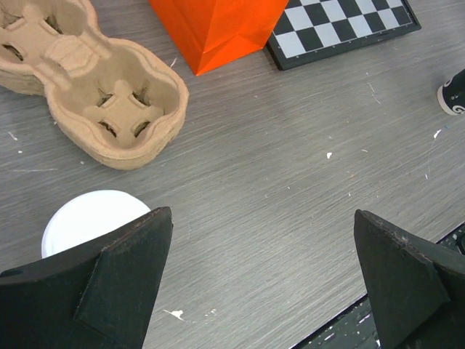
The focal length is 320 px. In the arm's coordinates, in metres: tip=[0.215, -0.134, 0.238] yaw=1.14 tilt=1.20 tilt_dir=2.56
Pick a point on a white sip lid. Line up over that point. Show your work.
White sip lid: pixel (101, 210)
Spot straight below the gripper: (191, 247)
Error right in the picture: about -0.087 m
Error up in the picture: about 0.023 m
Picture right, in the arm's axes = (cos(yaw), sin(yaw)) = (cos(1.14), sin(1.14)) = (0.418, 0.909)
Picture up, in the arm's axes = (-sin(yaw), cos(yaw)) = (-0.909, 0.418)
Move = error right * picture right + error up * picture up = -0.087 * (0.418, 0.909) + 0.023 * (-0.909, 0.418) = (-0.057, -0.069) m
Target = tip + move = (0.215, -0.134) + (-0.057, -0.069) = (0.158, -0.203) m
Distance to move = sqrt((-0.057)^2 + (-0.069)^2) = 0.089 m
Lined up to begin with (within 0.02 m)? 0.089 >= 0.02, so no
